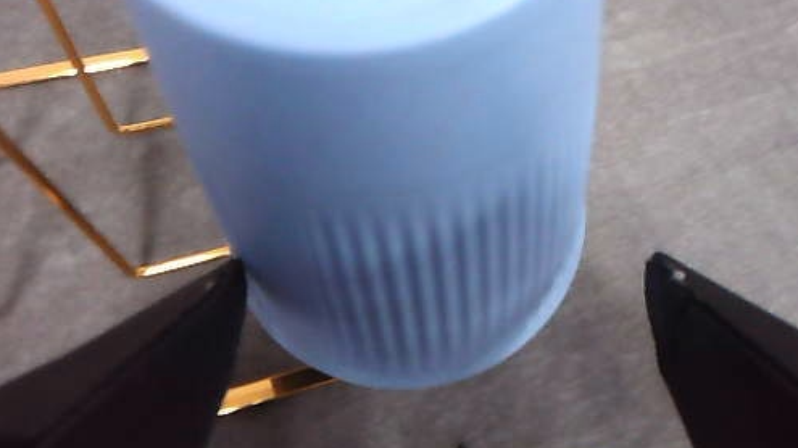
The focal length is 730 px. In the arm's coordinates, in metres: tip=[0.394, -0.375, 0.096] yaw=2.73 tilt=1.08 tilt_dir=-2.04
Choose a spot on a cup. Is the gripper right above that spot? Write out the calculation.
Cup: pixel (353, 21)
Where the gripper would land: (446, 280)
Error right in the picture ≈ -0.016 m
Error up in the picture ≈ -0.010 m, after correcting for the viewing angle (in raw pixels, the point is above the landing spot)
Picture right, in the arm's axes = (cos(yaw), sin(yaw)) = (cos(2.73), sin(2.73)) = (-0.916, 0.400)
Picture up, in the arm's axes = (-sin(yaw), cos(yaw)) = (-0.400, -0.916)
Move = error right * picture right + error up * picture up = -0.016 * (-0.916, 0.400) + (-0.010) * (-0.400, -0.916) = (0.019, 0.003) m
Target = tip + move = (0.394, -0.375) + (0.019, 0.003) = (0.413, -0.372) m
Length of the move = sqrt(0.019^2 + 0.003^2) = 0.019 m
Lined up (within 0.02 m)? 0.019 < 0.02, so yes
